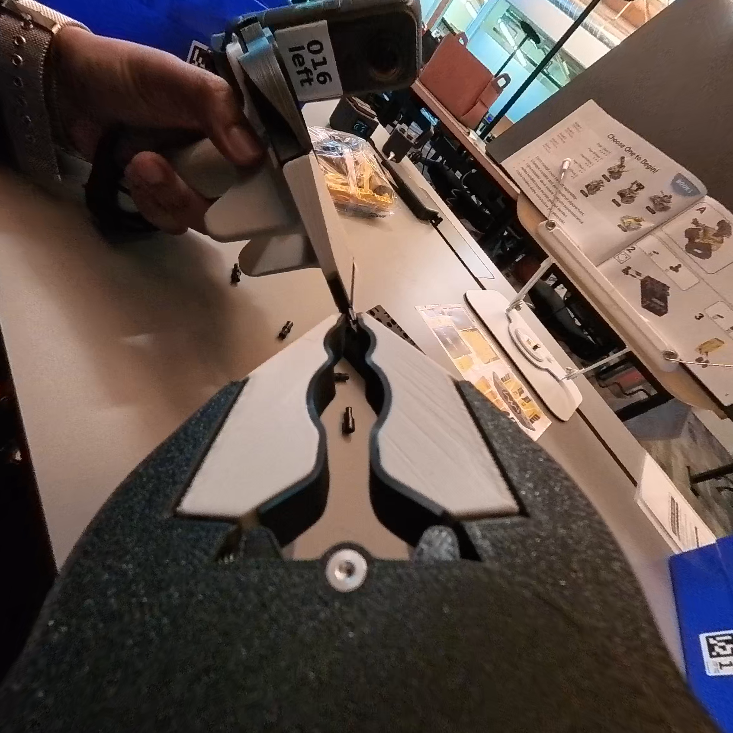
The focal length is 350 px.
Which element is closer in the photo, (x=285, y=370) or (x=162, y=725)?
(x=162, y=725)

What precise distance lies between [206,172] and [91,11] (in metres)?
0.255

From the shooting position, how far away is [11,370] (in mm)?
139

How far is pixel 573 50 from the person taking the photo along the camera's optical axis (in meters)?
4.546

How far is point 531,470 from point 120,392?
0.564 feet

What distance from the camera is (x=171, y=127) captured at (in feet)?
0.565

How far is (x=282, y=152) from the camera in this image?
143mm

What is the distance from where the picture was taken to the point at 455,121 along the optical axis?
185.5cm

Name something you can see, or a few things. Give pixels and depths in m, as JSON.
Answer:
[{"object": "open instruction booklet", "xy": [660, 241], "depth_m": 0.384}, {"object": "grey table", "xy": [76, 340], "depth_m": 0.160}]

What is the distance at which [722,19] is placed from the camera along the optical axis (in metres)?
0.385

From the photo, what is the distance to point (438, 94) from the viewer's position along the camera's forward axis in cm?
197.7

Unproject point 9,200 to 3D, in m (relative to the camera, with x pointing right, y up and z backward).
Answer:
(-0.188, 0.088, -0.174)

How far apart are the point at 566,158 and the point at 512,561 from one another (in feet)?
1.721

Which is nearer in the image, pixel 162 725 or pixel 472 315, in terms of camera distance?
pixel 162 725

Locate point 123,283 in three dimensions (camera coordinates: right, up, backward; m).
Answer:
(-0.137, 0.048, -0.190)

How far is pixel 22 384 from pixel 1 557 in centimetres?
6.4

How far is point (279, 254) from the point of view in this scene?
18.5 centimetres

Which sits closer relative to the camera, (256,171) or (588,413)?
(256,171)
